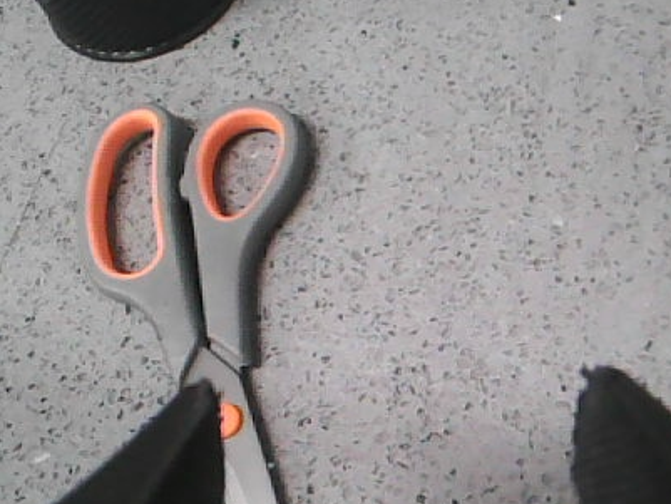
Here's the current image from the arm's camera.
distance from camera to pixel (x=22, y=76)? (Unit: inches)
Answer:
It's about 13.1in away.
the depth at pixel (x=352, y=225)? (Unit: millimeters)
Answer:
It's roughly 264mm from the lens.
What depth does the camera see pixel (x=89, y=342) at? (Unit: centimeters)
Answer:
I'd estimate 26.7cm.
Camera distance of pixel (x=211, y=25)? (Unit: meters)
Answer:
I'd estimate 0.321m.
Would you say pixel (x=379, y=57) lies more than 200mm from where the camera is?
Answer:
yes
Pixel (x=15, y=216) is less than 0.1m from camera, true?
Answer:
no
